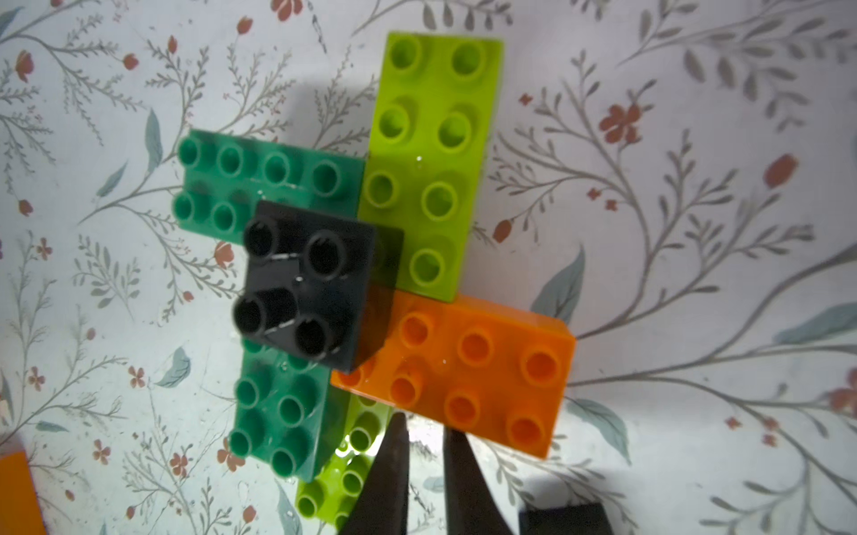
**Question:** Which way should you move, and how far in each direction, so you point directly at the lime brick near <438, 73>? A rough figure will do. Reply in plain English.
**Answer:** Correction is 0 cm to the right and 9 cm up.

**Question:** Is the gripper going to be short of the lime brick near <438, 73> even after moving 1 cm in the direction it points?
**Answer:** Yes

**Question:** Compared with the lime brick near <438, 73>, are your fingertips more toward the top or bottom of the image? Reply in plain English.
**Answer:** The fingertips are nearer the bottom of the image than the lime brick near <438, 73>.

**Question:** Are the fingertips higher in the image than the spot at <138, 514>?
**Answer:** Yes.

